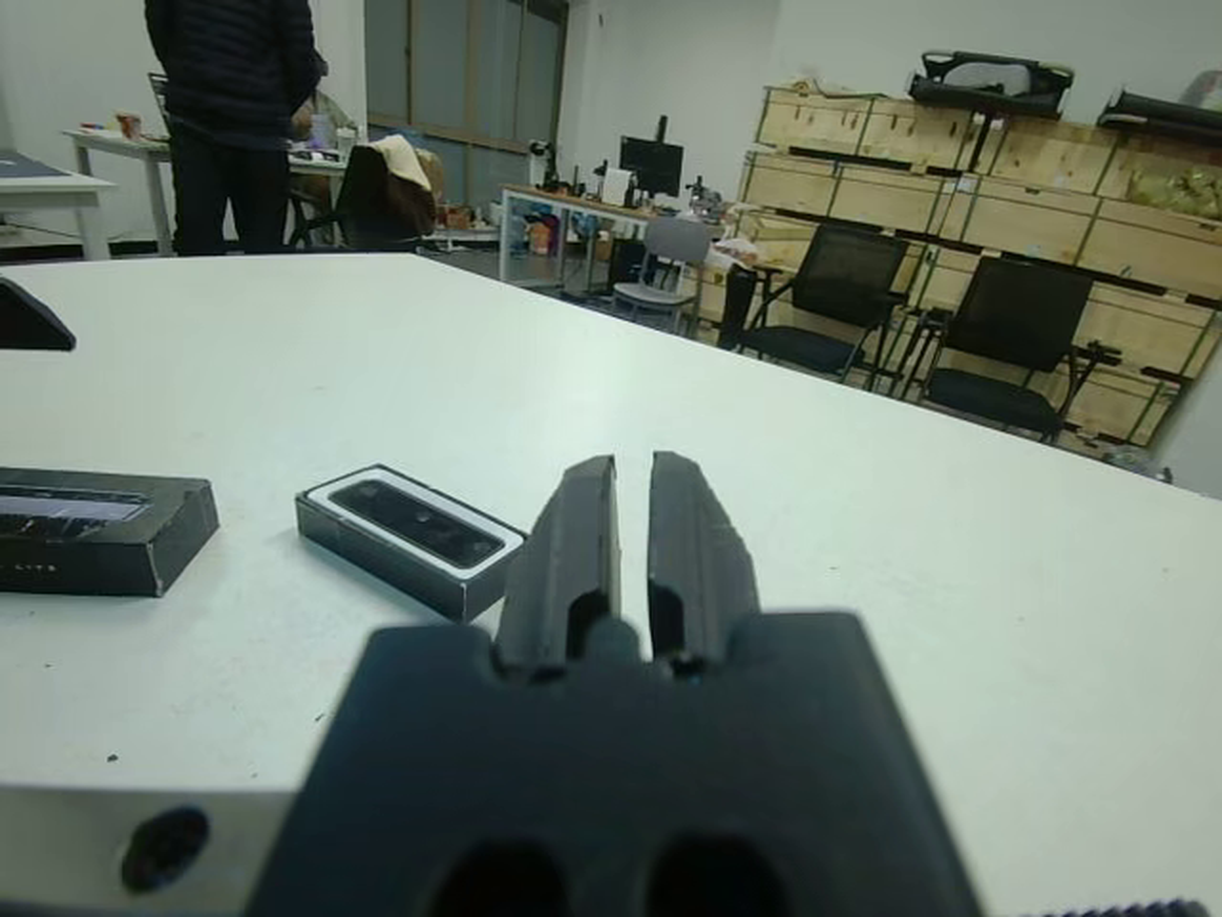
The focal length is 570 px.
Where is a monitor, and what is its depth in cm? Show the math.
Location: (655, 161)
Edges: (618, 162), (681, 170)
Apparent size = √((681 - 618)² + (170 - 162)²) = 64 px
Real size ≈ 45.0 cm
Distance = focal length × real size / apparent size = 570 × 45.0 / 64 = 400.8 cm
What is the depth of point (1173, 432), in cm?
217.0
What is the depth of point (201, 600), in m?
0.226
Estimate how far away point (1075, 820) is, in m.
0.206
